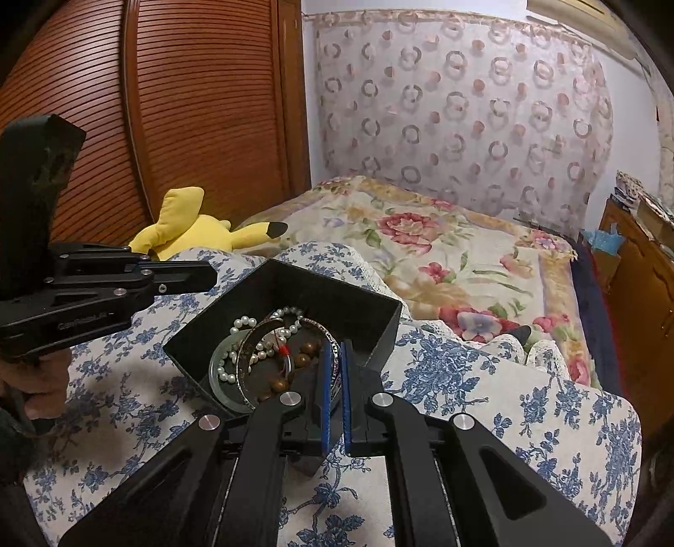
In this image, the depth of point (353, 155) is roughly 76.9 in.
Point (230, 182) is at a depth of 37.5 in.
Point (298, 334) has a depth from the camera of 9.2 in.
